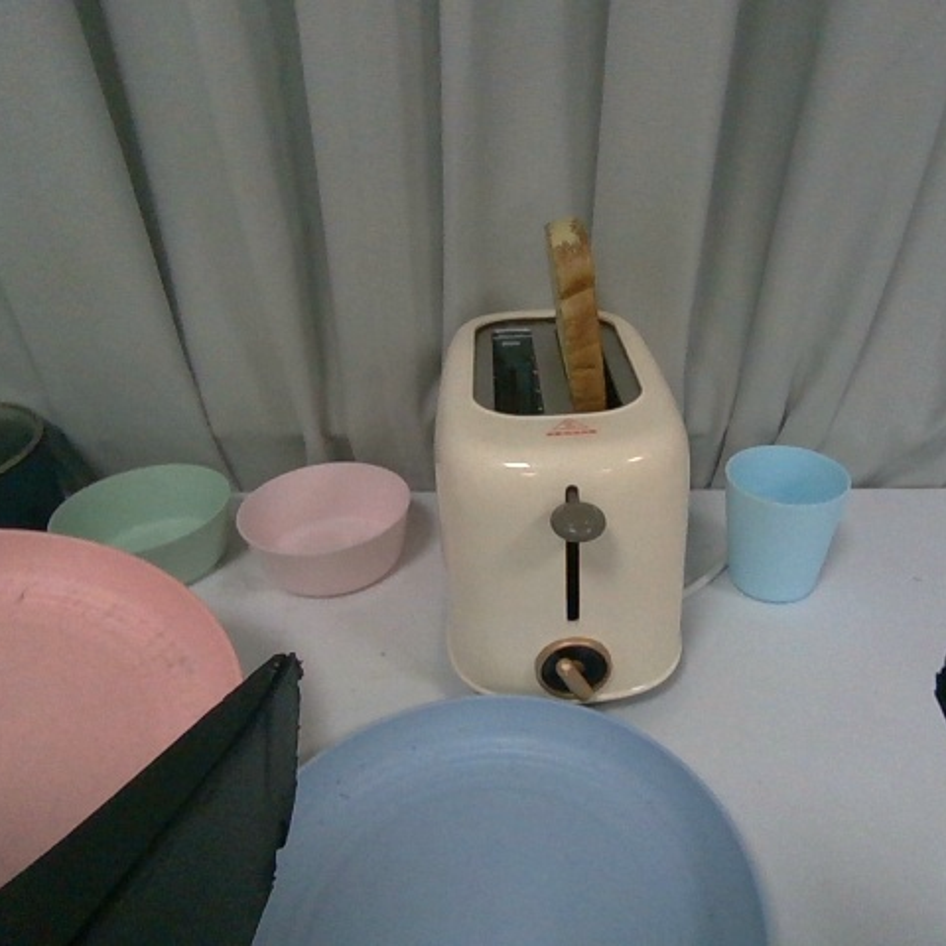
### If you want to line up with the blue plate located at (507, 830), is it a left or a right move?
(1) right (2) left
(2) left

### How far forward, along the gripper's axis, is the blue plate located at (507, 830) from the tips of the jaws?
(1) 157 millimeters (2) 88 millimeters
(1) 157 millimeters

